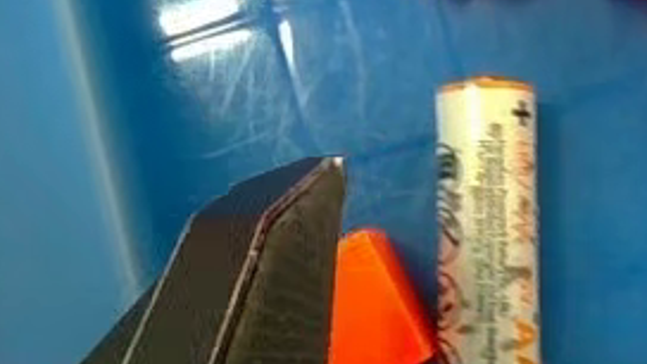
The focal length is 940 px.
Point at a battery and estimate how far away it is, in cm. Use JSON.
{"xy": [486, 117], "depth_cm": 13.0}
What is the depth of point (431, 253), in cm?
13.7
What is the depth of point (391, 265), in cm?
12.8
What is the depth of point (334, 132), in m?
0.141
